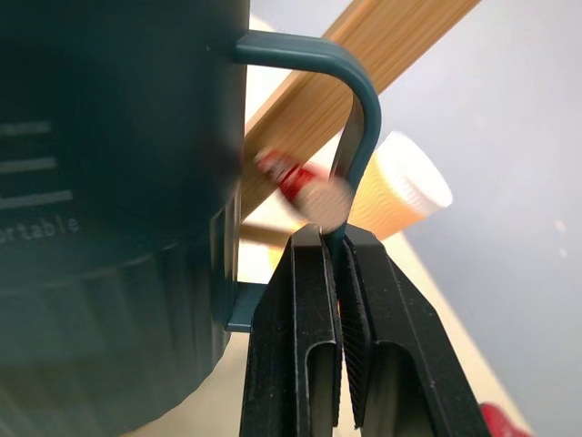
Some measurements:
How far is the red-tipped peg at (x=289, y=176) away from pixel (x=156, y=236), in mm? 32
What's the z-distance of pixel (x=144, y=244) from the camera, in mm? 66
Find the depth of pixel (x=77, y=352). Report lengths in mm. 74
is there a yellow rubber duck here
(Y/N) N.
